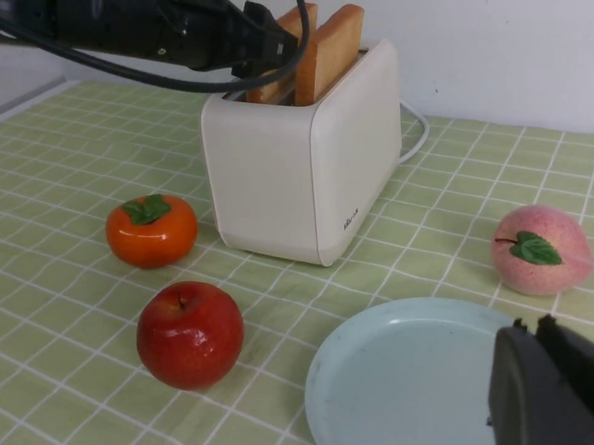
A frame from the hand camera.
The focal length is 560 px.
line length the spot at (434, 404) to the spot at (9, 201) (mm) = 621
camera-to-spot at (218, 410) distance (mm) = 424
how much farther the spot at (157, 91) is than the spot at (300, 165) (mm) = 599
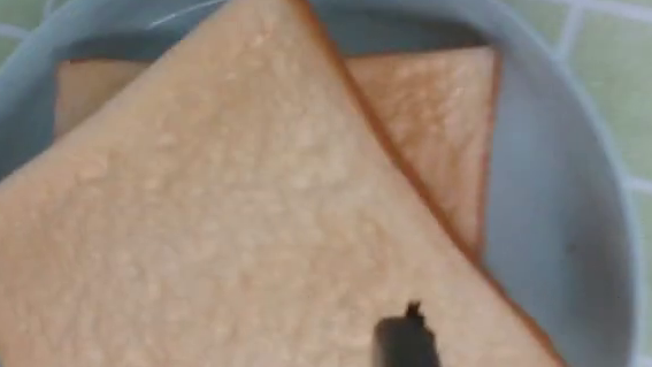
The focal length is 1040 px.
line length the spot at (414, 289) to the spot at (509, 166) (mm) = 46
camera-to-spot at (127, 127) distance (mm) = 255
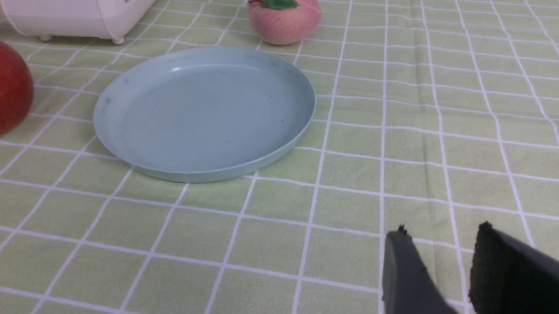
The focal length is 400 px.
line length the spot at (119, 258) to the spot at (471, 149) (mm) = 272
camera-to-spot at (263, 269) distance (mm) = 242
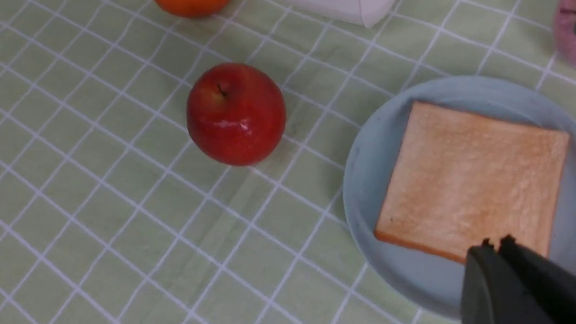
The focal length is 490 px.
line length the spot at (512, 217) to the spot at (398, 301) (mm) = 99
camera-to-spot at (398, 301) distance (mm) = 351
